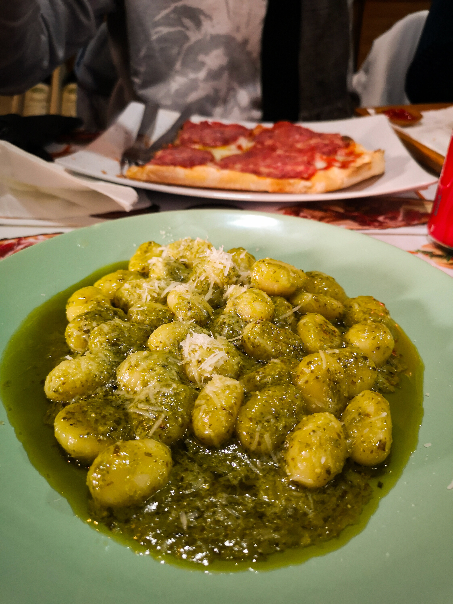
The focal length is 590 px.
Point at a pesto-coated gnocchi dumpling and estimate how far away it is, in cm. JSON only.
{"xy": [129, 472], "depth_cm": 24.6}
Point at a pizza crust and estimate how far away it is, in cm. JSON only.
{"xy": [263, 183], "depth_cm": 44.0}
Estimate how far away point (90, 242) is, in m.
0.371
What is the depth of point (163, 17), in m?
0.586
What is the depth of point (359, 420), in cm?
26.7
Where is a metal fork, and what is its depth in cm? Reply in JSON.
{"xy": [156, 145], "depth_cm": 49.7}
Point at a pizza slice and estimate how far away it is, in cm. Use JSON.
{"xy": [259, 158], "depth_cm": 46.6}
